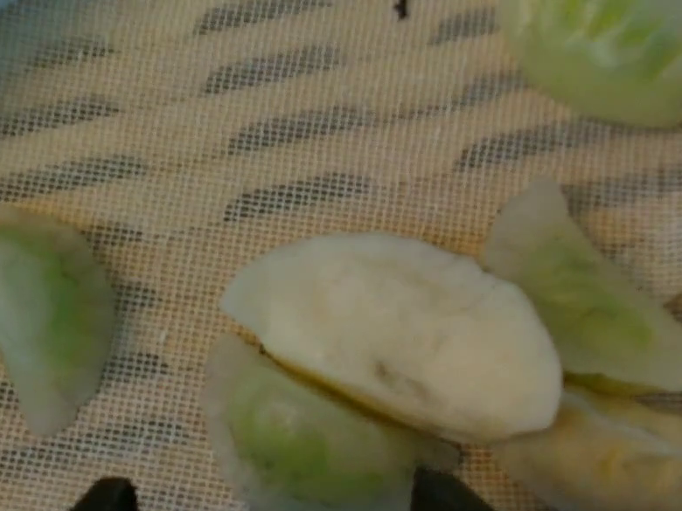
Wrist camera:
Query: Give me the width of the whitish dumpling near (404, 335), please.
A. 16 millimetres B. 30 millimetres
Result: B
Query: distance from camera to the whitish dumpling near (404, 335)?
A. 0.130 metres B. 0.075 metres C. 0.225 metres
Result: A
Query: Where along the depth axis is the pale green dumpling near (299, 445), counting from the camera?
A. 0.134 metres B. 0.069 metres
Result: A
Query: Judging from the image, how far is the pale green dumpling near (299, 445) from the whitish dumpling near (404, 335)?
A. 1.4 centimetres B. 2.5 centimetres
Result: B
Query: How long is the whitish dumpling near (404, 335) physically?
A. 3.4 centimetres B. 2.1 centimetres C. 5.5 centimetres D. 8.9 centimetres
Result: C
